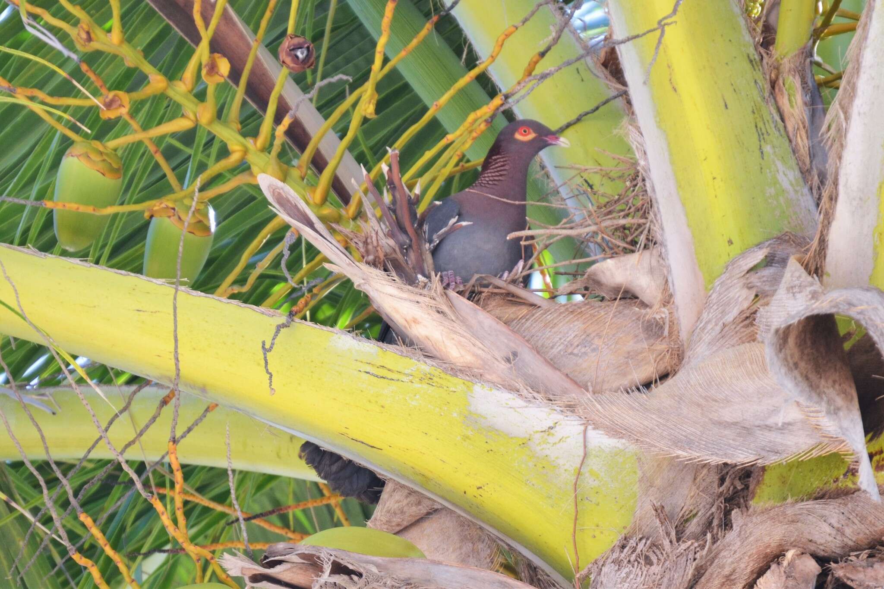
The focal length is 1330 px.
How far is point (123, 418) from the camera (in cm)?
133.4
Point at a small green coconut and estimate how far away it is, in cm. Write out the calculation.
Location: (364, 542)
Edges: (301, 540), (422, 553)
Span in pixels = sqrt((422 - 301)^2 + (553 - 540)^2) = 122 px
Physical span ≈ 9.3 cm
Distance = focal length * physical span / span in pixels = 1330 * 9.3 / 122 = 101.4 cm
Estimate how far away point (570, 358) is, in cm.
112.9
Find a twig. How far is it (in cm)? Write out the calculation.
Location: (233, 497)
Edges: (228, 421), (249, 557)
Span in pixels = sqrt((249 - 228)^2 + (557 - 421)^2) = 138 px
Physical span ≈ 10.8 cm
Distance = focal length * physical span / span in pixels = 1330 * 10.8 / 138 = 104.1 cm
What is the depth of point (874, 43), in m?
0.930
